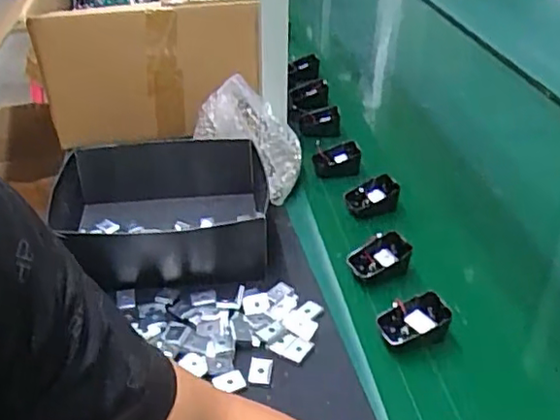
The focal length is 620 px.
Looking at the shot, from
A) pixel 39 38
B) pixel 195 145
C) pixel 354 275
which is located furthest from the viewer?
pixel 39 38

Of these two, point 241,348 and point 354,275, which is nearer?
point 241,348

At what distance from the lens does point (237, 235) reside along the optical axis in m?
0.663

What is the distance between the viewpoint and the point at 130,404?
1.087 ft

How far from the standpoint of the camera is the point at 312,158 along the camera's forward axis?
93.5cm

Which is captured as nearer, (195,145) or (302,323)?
(302,323)

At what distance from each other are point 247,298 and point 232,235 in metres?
0.069

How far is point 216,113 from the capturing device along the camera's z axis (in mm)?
851

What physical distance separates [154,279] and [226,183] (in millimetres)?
196

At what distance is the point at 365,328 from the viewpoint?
0.649 metres

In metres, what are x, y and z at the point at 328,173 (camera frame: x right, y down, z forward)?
(0.071, -0.054, 0.915)

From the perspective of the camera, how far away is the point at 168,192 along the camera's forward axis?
0.836 metres

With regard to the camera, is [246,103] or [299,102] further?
[299,102]

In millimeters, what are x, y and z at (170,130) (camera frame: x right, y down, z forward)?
(-177, -129, 997)

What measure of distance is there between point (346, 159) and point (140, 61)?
1.126 ft

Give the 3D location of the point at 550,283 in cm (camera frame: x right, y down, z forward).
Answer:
(55.2, 15.1, 129.4)

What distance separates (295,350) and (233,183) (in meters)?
0.295

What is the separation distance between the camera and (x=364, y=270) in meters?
0.721

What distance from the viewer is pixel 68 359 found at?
30.7 centimetres

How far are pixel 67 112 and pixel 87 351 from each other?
0.786 m

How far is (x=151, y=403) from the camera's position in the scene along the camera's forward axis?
340 mm

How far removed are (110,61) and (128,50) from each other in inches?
1.66

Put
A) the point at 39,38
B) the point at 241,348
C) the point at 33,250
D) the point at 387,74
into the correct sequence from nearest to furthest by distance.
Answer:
the point at 33,250 → the point at 241,348 → the point at 39,38 → the point at 387,74
